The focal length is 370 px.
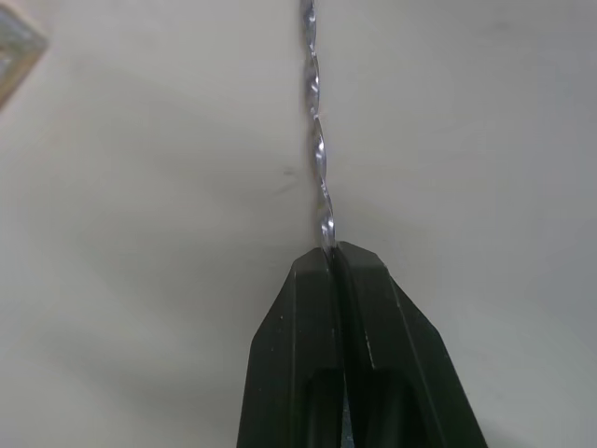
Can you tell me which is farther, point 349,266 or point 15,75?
point 15,75

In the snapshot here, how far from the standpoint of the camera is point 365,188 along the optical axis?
102mm

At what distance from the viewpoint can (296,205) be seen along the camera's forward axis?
105mm

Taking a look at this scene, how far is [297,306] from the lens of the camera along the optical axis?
2.68 inches

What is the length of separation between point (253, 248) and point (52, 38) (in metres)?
0.105

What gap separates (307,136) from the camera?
10.7 cm

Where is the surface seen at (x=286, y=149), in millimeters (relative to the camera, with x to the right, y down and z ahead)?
(-3, -21, 108)

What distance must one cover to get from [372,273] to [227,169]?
0.185ft

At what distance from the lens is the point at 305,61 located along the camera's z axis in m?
0.111

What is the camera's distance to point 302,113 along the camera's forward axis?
0.109 metres

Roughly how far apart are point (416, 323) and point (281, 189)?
0.181 feet

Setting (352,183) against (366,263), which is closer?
(366,263)

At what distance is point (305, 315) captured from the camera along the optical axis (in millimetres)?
66

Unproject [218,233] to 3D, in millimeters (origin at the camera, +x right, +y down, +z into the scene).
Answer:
(-23, 3, 107)

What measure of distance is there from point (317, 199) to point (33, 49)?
0.112m

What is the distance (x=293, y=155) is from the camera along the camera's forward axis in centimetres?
10.7

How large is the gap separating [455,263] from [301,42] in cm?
7.8

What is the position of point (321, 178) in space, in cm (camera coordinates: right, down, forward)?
(0.7, -1.2, 10.5)

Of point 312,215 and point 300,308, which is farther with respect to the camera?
point 312,215

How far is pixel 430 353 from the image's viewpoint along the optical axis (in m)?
0.061

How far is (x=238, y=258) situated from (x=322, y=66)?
0.202 ft
